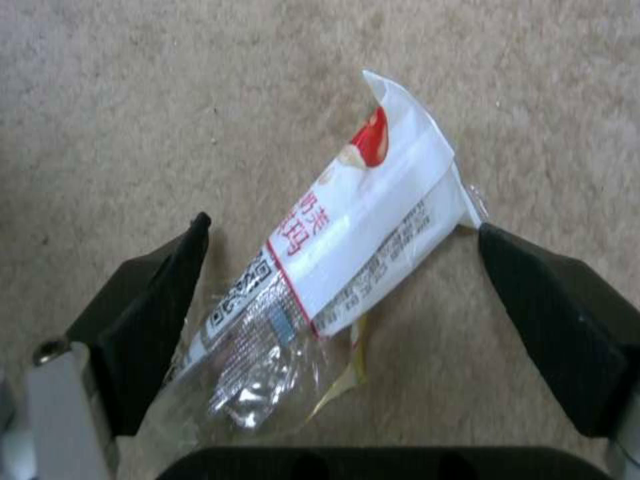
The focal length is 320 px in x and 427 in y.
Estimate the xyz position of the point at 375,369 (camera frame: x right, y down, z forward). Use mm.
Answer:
(21, 36, 124)

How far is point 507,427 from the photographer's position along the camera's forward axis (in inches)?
4.64

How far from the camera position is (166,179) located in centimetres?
13.8

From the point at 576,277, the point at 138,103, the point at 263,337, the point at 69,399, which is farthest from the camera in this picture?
the point at 138,103

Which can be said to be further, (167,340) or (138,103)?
(138,103)

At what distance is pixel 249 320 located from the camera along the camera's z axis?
0.118 m

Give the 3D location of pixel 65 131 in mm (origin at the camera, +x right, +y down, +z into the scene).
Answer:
(-113, -38, 142)

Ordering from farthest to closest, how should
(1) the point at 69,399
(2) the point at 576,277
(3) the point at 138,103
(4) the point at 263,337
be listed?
(3) the point at 138,103 → (4) the point at 263,337 → (2) the point at 576,277 → (1) the point at 69,399

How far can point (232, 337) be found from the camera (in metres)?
0.119

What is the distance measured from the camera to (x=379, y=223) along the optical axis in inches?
4.41

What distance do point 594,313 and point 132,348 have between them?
0.108 metres

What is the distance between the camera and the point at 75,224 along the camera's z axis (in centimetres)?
13.7

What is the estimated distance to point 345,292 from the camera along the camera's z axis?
114 mm

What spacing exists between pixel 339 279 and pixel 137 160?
3.79 inches

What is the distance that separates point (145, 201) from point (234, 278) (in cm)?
4.7

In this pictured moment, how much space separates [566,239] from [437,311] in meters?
0.053

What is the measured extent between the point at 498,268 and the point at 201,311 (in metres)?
0.110

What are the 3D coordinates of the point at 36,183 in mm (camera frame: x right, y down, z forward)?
(-123, -20, 140)

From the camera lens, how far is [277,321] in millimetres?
117

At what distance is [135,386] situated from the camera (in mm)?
79

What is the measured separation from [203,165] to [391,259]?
3.29 inches

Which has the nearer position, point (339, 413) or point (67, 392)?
point (67, 392)
